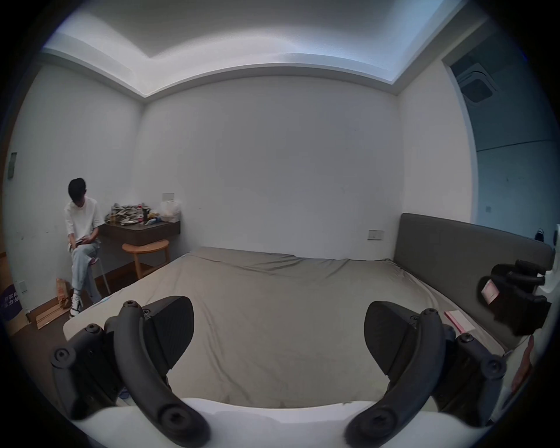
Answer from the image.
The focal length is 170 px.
### From the camera's viewpoint, is the spot at pixel x=253, y=277 closer in than the spot at pixel x=282, y=167? Write 1 for yes and 0 for no.
1

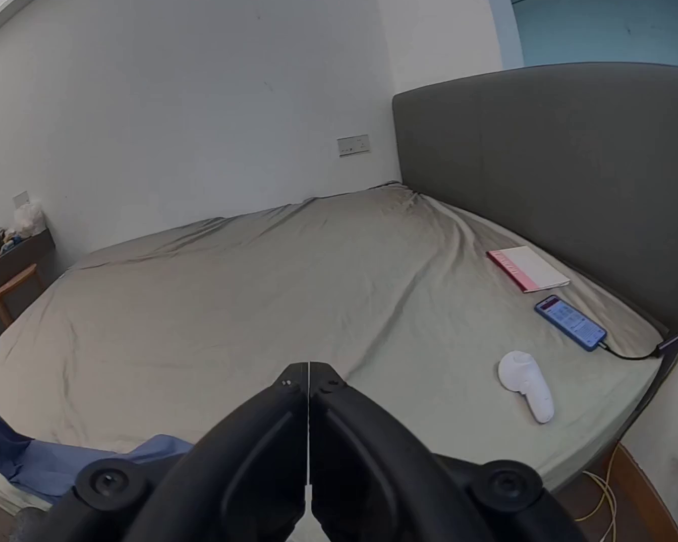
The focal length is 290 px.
### From the camera's viewpoint, is the spot at pixel x=152, y=288 closer in than the spot at pixel x=110, y=146? Write 1 for yes and 0 for no.
1

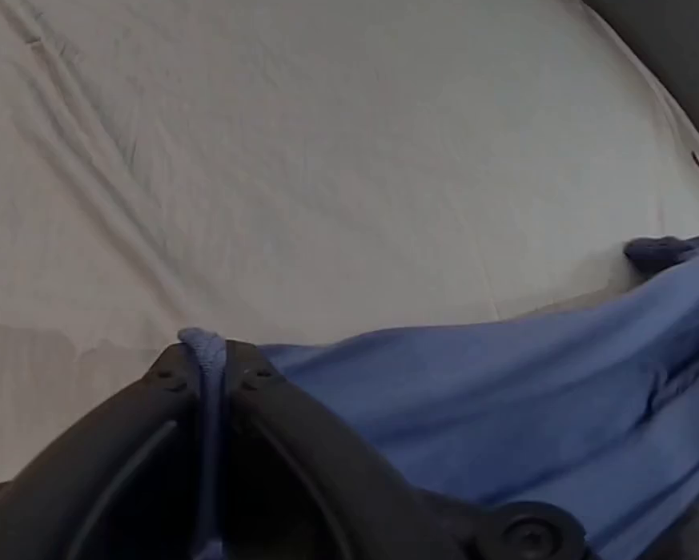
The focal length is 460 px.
### From the camera's viewpoint, is the spot at pixel x=70, y=265 closer in than the spot at pixel x=311, y=16? Write 1 for yes and 0 for no.
1

